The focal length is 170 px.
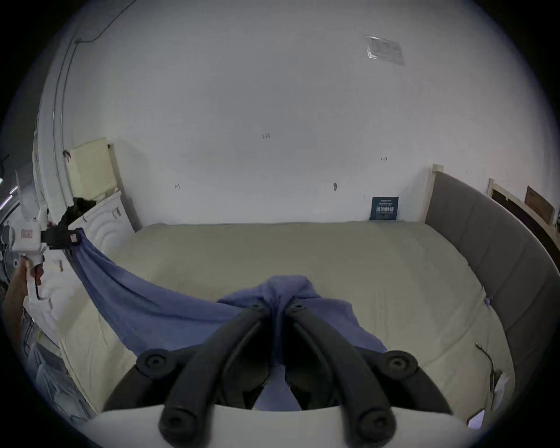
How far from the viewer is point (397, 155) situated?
0.684 meters

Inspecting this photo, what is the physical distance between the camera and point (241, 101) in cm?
66.5

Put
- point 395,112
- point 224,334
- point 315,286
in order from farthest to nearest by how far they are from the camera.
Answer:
point 395,112 > point 315,286 > point 224,334

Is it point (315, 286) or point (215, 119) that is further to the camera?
point (215, 119)

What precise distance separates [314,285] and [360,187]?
588mm

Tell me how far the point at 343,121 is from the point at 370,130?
147 mm

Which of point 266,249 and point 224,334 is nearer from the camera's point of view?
point 224,334

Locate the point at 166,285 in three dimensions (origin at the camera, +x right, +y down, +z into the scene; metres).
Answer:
(-0.457, 0.247, 0.533)

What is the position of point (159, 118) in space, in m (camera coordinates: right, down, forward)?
(-0.757, -0.666, 0.719)

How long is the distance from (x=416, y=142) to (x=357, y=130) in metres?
0.365

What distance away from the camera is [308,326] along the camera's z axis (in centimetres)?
7.0

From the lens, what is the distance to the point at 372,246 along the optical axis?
0.637 meters

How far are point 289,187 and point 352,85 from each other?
0.631 metres

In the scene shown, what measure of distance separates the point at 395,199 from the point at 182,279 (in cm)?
114.0

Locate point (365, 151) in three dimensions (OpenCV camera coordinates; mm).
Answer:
(427, -368, 711)

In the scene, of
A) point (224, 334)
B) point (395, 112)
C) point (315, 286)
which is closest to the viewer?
point (224, 334)

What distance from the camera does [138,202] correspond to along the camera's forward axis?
3.488ft

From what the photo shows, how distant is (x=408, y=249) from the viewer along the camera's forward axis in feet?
1.850

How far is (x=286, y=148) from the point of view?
762 millimetres

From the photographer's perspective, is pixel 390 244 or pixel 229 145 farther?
pixel 229 145

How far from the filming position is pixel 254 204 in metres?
0.932

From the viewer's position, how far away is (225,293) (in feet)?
1.665

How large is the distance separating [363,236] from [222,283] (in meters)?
0.639
